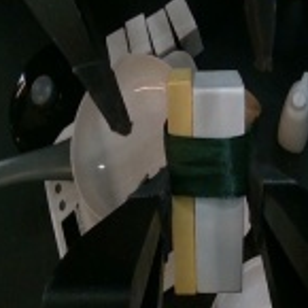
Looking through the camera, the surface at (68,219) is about 0.437 m away.
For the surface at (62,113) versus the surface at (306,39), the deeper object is the surface at (62,113).
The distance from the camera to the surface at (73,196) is 0.440 m.
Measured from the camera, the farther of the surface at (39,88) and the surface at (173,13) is the surface at (39,88).
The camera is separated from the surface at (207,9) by 0.441 m.
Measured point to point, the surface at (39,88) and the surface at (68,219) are 0.157 m apart.
